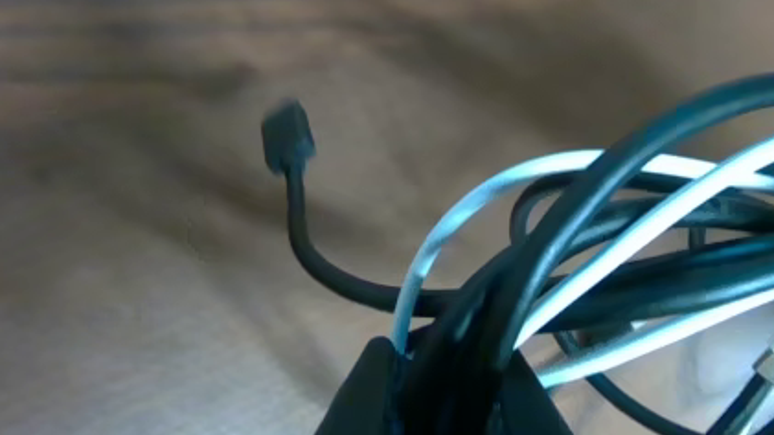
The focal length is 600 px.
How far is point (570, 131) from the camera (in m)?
0.309
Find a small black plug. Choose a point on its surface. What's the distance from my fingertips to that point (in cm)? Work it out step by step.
Where the fingertips would meet: at (440, 375), depth ≈ 9.5 cm
Small black plug: at (287, 142), depth ≈ 23.0 cm
Ahead = object depth - fingertip depth = 23.0 - 9.5 = 13.5 cm
Right of the fingertips ≈ -6.0 cm
Down from the fingertips ≈ -4.2 cm
Distance = √(ahead² + right² + down²) = √(13.5² + (-6.0)² + (-4.2)²) = 15.4 cm
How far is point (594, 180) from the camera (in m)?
0.089
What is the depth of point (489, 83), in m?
0.291
